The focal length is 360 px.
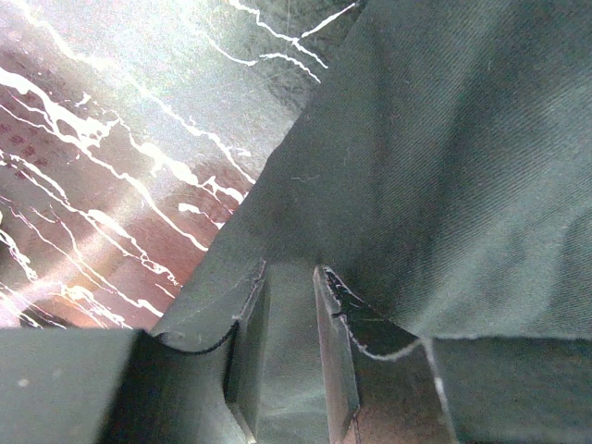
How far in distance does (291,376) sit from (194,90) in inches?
5.62

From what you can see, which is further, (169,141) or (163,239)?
(163,239)

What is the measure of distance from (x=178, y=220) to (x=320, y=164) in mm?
88

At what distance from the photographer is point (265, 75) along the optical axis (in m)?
0.117

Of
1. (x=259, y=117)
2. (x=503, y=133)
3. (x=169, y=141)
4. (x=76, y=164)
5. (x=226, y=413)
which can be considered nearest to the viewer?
(x=226, y=413)

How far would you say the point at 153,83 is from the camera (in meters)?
0.135

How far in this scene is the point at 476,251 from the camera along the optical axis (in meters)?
0.119

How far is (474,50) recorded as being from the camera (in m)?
0.089

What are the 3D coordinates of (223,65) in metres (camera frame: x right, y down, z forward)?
(-0.025, -0.054, 0.121)

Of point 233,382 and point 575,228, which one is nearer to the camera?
point 233,382

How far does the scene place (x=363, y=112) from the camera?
11.0 cm

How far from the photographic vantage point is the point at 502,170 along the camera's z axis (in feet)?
0.330

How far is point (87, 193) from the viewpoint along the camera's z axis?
0.193 meters

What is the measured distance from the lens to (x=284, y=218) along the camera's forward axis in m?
0.144

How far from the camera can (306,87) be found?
11.5 centimetres

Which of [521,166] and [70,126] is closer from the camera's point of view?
[521,166]

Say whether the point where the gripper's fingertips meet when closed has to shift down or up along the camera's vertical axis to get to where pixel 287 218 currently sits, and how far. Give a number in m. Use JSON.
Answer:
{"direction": "up", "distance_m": 0.022}

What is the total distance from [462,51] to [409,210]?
1.94 inches

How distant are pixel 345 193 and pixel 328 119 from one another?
0.027m

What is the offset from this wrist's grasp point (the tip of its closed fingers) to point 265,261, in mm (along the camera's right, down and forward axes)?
(-12, -4, 9)

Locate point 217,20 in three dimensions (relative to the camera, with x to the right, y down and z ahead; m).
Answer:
(-0.025, -0.064, 0.112)

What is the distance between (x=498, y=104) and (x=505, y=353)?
8.2cm

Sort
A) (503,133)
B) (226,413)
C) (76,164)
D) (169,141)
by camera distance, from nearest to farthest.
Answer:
(226,413)
(503,133)
(169,141)
(76,164)

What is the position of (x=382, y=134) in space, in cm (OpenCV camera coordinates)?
(2.6, -2.8, 11.1)

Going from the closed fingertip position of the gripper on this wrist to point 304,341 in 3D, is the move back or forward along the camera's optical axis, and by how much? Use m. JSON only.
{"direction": "forward", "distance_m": 0.025}

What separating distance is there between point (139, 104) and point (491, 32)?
0.124m

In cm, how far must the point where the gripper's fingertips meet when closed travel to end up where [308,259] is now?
0.9
